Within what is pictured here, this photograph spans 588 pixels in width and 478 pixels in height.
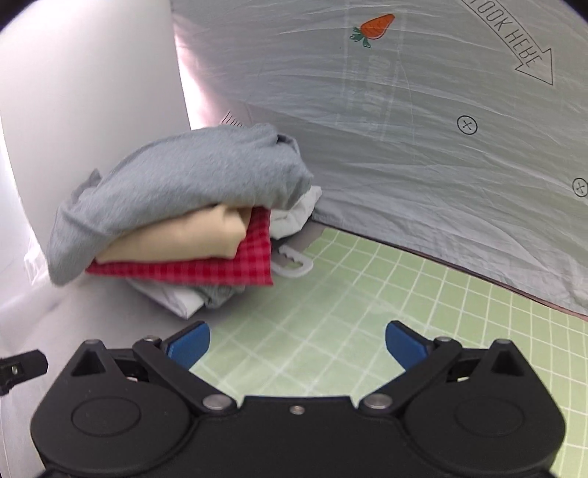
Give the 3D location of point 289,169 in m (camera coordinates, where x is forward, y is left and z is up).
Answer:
(0.266, 0.010, 0.086)

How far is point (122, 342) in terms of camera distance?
291 mm

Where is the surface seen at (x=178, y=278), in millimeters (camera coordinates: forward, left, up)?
(252, 121, -23)

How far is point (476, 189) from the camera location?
1.090 feet

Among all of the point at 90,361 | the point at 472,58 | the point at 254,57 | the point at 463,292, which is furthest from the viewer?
the point at 254,57

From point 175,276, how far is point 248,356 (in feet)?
0.379

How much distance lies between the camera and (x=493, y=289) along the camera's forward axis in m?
0.332

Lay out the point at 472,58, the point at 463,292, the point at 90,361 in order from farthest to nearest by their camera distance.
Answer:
the point at 463,292 > the point at 472,58 > the point at 90,361

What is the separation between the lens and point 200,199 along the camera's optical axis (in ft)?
0.761

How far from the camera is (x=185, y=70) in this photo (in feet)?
1.465

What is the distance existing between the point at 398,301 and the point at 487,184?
21.6 cm

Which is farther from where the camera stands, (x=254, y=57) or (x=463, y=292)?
(x=254, y=57)

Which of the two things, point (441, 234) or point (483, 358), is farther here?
point (441, 234)

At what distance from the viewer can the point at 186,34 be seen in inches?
15.03

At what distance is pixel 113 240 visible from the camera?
0.740 ft

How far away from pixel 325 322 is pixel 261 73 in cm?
41.2

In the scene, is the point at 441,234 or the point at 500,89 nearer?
the point at 500,89

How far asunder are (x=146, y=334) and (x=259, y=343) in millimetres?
154

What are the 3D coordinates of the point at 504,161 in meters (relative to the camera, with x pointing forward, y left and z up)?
(0.283, -0.280, 0.129)

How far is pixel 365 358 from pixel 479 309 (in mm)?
180

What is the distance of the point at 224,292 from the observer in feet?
0.997

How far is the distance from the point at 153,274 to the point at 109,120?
344 millimetres

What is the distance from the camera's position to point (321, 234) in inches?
18.43
